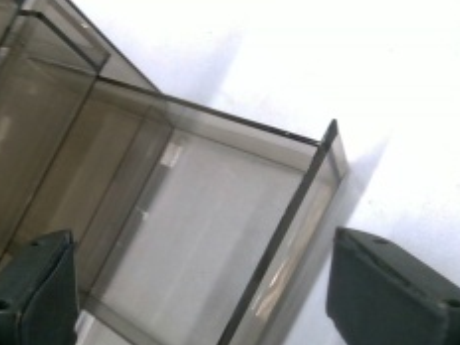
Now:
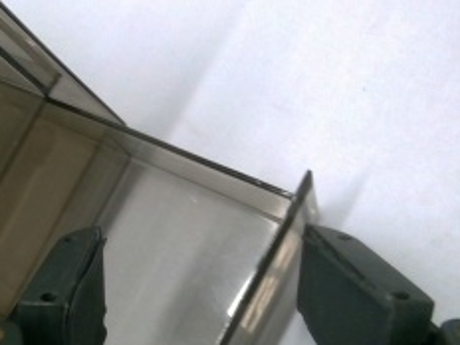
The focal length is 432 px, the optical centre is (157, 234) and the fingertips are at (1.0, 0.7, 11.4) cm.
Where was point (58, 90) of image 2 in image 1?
[108, 68]
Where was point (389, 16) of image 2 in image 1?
out of view
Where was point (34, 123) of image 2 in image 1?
[83, 107]
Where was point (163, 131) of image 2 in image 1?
[204, 101]
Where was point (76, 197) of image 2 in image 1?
[123, 171]
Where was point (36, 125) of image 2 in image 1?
[85, 109]
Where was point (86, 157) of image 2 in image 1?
[130, 136]
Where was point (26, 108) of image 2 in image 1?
[78, 90]
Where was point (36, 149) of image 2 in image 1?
[84, 136]
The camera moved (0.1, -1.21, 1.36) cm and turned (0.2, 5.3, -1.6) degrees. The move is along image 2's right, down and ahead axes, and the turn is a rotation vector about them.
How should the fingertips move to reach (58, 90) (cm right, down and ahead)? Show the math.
In image 1: (108, 68)
Lens distortion: small
Corrected for the turn = (108, 68) rotated by (-0.2, -5.3, 1.6) degrees = (72, 65)
Shift in y = 65 - 90 = -25 px
Pixels from centre = 65 - 234 = -169 px
Depth = (focal length * move down - pixels from centre * move ahead) / shift = (432 * (-1.21) - (-169) * 1.36) / (-25) = (-522.72 - (-229.84)) / (-25) = -292.88 / (-25) = 11.7 cm
Right of the camera = (x - centre x) * depth / focal length = (58 - 157) * 11.7 / 432 = -2.7 cm
Down from the camera = (y - centre y) * depth / focal length = (90 - 234) * 11.7 / 432 = -3.9 cm
From the fingertips = (right, down, depth) - fingertips = (-2.7, -3.9, 11.7) - (1.0, 0.7, 11.4) = (-3.7, -4.6, 0.3) cm
Between the fingers? no
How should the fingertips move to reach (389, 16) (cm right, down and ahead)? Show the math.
In image 1: out of view, so can't triangulate
Depth ≈ 12.9 cm
Right of the camera = (x - centre x) * depth / focal length = (389 - 157) * 12.9 / 432 = 6.9 cm
Down from the camera = (y - centre y) * depth / focal length = (16 - 234) * 12.9 / 432 = -6.5 cm
From the fingertips = (right, down, depth) - fingertips = (6.9, -6.5, 12.9) - (1.0, 0.7, 11.4) = (5.9, -7.2, 1.5) cm
Between the fingers? no
